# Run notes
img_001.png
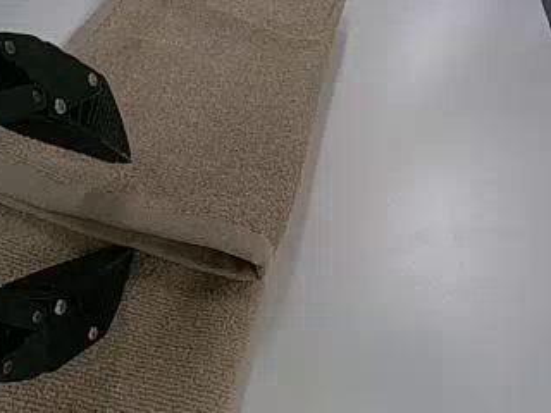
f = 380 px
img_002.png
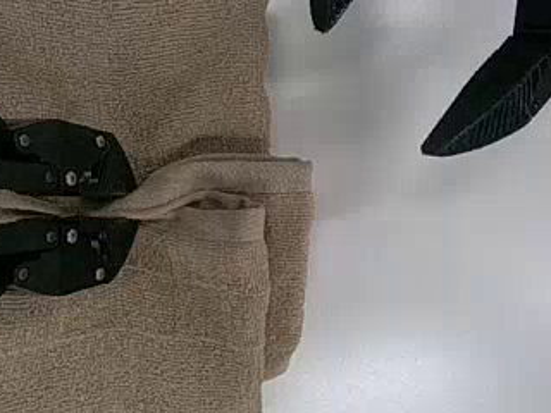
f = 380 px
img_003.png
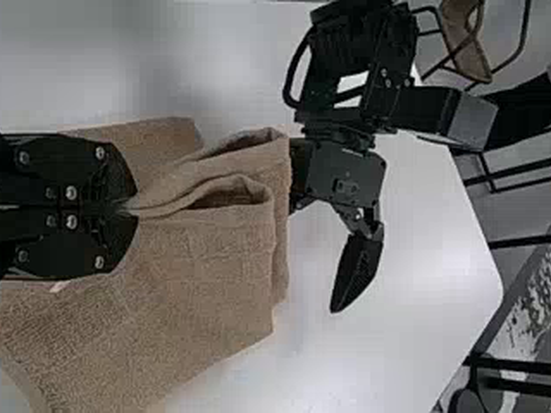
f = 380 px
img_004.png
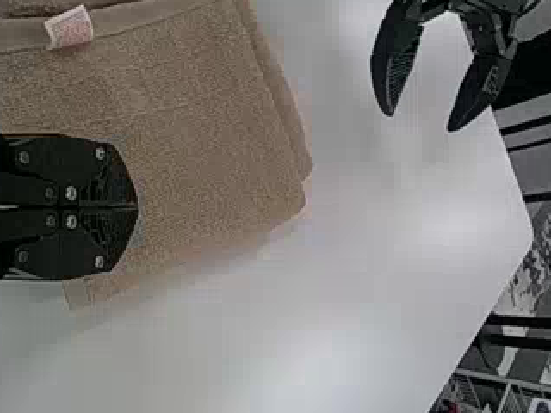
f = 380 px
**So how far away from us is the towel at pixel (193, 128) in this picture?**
27.7 cm

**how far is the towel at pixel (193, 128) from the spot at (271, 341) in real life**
18.1 cm

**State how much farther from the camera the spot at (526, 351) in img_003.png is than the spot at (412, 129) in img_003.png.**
230.9 cm

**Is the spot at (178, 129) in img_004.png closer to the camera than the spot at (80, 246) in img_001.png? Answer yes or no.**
no

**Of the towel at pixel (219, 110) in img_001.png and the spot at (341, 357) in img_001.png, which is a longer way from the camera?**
the towel at pixel (219, 110) in img_001.png

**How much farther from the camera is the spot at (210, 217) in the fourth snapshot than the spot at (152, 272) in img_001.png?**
7.2 cm

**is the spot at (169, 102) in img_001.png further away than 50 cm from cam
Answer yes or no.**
no

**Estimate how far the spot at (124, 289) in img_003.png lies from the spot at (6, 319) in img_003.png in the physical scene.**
7.7 cm

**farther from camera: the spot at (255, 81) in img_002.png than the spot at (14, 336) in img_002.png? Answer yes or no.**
yes

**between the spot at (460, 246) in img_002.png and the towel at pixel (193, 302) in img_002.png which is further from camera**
the spot at (460, 246) in img_002.png

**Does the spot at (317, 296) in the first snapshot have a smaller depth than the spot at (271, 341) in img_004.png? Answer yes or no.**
yes

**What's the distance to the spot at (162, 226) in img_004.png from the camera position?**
25.5 cm

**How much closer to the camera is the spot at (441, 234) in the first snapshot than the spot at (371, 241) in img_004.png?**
13.6 cm

